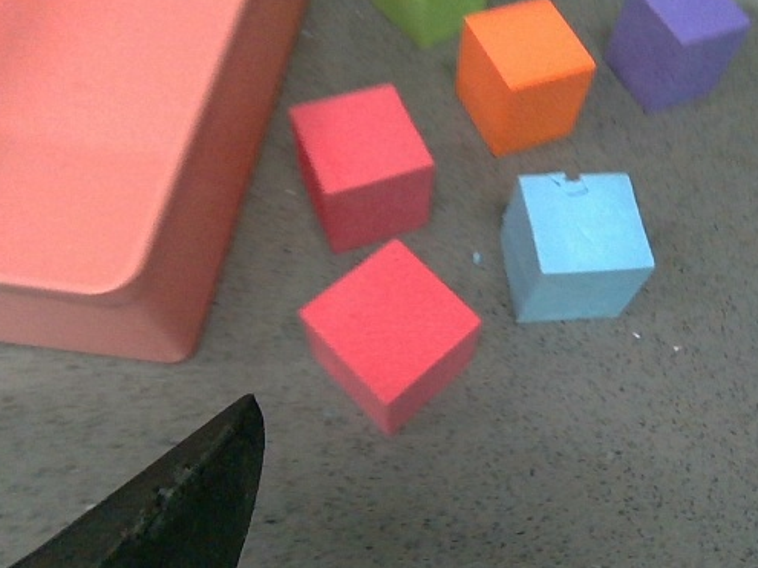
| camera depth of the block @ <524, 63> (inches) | 14.0 |
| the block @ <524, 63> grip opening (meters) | 0.089 |
